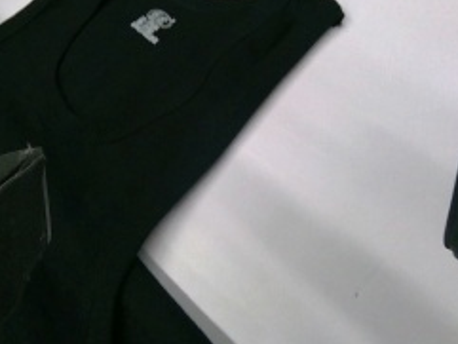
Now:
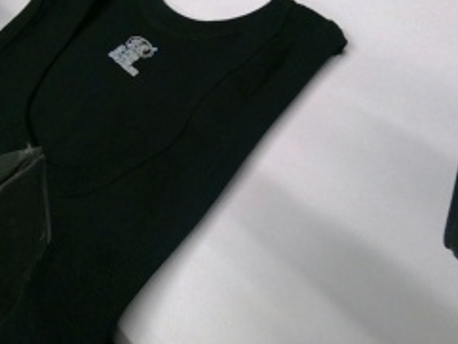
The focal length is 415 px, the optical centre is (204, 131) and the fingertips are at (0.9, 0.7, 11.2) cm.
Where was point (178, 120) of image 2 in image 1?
[195, 79]
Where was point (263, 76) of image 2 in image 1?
[271, 43]
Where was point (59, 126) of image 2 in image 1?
[87, 84]
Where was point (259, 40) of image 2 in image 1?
[267, 14]
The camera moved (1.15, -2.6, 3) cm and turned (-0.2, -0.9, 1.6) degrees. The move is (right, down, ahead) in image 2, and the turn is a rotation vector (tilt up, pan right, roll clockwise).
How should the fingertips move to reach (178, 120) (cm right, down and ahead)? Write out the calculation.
Match in image 1: (195, 79)
Lens distortion: small
Corrected for the turn = (195, 79) rotated by (0.2, 0.9, -1.6) degrees = (200, 78)
Disparity in y = 78 − 120 = -42 px
Pixels from centre = 78 − 131 = -53 px
Depth = (focal length × move down − pixels from centre × move ahead) / disparity = (415 × (-2.6) − (-53) × 3) / (-42) = (-1079 − (-159)) / (-42) = -920 / (-42) = 21.9 cm
Right of the camera = (x − centre x) × depth / focal length = (178 − 204) × 21.9 / 415 = -1.4 cm
Down from the camera = (y − centre y) × depth / focal length = (120 − 131) × 21.9 / 415 = -0.6 cm
Offset = (right, down, depth) − fingertips = (-1.4, -0.6, 21.9) − (0.9, 0.7, 11.2) = (-2.3, -1.3, 10.7) cm
Would closing now pinch that exact spot? no
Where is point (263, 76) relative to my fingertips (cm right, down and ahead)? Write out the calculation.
Match in image 1: (271, 43)
Lens distortion: small
Corrected for the turn = (271, 43) rotated by (0.2, 0.9, -1.6) degrees = (275, 39)
Disparity in y = 39 − 76 = -37 px
Pixels from centre = 39 − 131 = -92 px
Depth = (focal length × move down − pixels from centre × move ahead) / disparity = (415 × (-2.6) − (-92) × 3) / (-37) = (-1079 − (-276)) / (-37) = -803 / (-37) = 21.7 cm
Right of the camera = (x − centre x) × depth / focal length = (263 − 204) × 21.7 / 415 = 3.1 cm
Down from the camera = (y − centre y) × depth / focal length = (76 − 131) × 21.7 / 415 = -2.9 cm
Offset = (right, down, depth) − fingertips = (3.1, -2.9, 21.7) − (0.9, 0.7, 11.2) = (2.2, -3.6, 10.5) cm
Would closing now pinch that exact spot? no
